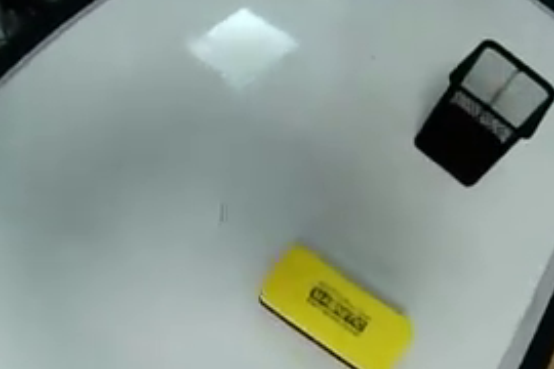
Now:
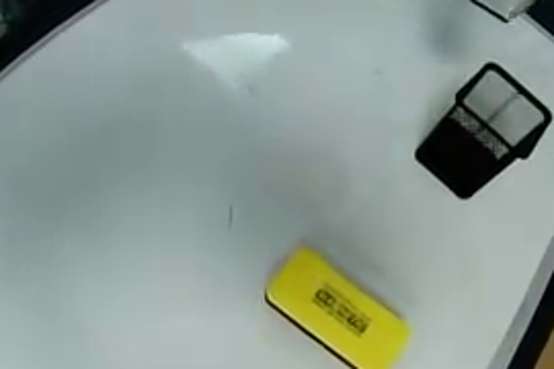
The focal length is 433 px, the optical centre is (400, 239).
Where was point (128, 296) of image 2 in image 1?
[124, 303]
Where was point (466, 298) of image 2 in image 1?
[474, 291]
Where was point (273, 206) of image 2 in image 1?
[268, 204]
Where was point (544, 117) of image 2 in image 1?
[548, 94]
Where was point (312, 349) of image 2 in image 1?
[313, 350]
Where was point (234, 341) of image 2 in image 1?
[232, 345]
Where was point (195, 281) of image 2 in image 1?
[191, 285]
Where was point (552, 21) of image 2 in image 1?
out of view
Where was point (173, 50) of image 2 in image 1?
[163, 52]
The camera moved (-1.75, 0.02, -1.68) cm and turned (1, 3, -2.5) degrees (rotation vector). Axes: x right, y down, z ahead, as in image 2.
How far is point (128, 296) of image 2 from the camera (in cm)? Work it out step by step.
Match in image 1: (124, 303)
Lens distortion: too large to triangulate
Depth by eye ≈ 28.3 cm
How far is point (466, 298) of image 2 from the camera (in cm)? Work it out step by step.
Match in image 1: (474, 291)
Lens distortion: small
Without the rotation = (474, 291) rotated by (-1, -3, 2.5) degrees = (449, 301)
Shift in x = 449 − 466 = -17 px
Pixels from centre = 449 − 400 = 49 px
Depth = (focal length × move right − pixels from centre × move ahead) / shift = (433 × (-1.75) − 49 × (-1.68)) / (-17) = (-757.75 − (-82.32)) / (-17) = -675.43 / (-17) = 39.7 cm
